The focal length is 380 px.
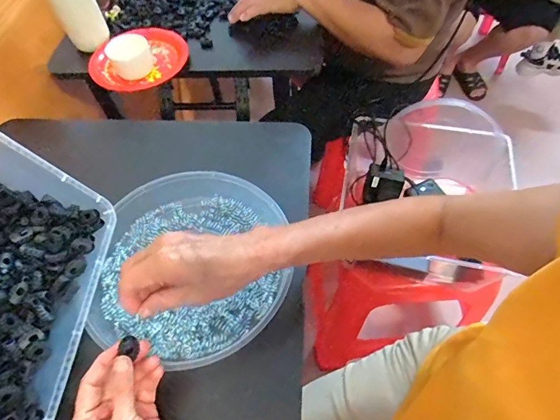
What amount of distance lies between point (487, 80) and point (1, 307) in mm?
2042

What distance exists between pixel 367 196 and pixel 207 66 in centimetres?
41.9

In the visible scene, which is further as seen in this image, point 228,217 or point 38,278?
point 228,217

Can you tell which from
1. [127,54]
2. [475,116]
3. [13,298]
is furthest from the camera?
[475,116]

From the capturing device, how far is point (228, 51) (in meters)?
0.74

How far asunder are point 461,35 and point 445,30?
76.7 cm

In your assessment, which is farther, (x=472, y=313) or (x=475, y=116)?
(x=472, y=313)

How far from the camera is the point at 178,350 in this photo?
15.58 inches

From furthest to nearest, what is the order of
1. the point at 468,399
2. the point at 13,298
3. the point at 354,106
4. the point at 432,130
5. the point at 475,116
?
1. the point at 354,106
2. the point at 432,130
3. the point at 475,116
4. the point at 13,298
5. the point at 468,399

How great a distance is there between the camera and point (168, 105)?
0.84 meters

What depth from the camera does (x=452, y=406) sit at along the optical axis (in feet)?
1.05

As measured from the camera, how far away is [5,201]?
39.8cm

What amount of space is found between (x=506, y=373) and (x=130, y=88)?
25.37 inches

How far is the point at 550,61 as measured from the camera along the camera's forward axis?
1.51 metres

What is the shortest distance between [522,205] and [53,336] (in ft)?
1.49

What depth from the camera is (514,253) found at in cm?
32.3

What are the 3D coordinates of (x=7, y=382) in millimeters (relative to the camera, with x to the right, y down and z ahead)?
(-242, 153, 338)

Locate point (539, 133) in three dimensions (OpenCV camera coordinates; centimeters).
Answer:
(107.7, -31.8, 158.5)

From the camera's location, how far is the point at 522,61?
1549 mm

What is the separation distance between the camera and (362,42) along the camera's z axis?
73.7 centimetres

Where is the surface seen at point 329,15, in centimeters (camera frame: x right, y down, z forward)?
(9.1, -35.9, 70.4)

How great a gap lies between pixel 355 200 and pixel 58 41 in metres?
0.66

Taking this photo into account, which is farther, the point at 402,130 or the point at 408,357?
the point at 402,130
